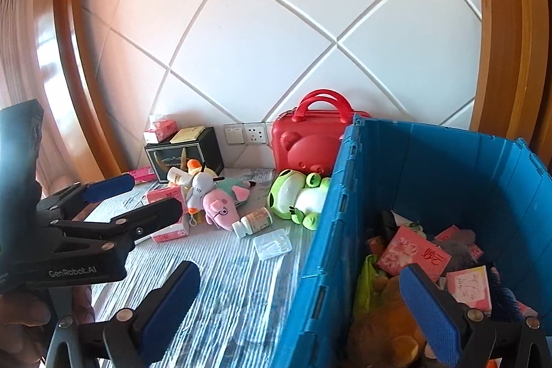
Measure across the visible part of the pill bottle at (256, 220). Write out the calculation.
Real span: about 10.6 cm
Endpoints: (234, 232), (270, 214)
Apparent span = sqrt((270 - 234)^2 + (232 - 214)^2) = 40 px
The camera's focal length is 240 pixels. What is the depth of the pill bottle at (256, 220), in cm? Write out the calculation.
Depth = focal length * real span / apparent span = 240 * 10.6 / 40 = 63.6 cm
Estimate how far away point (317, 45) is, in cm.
61.0
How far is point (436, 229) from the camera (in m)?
0.55
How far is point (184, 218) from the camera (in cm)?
65.7
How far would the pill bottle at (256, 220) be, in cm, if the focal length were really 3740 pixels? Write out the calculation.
Depth = focal length * real span / apparent span = 3740 * 10.6 / 40 = 991.1 cm
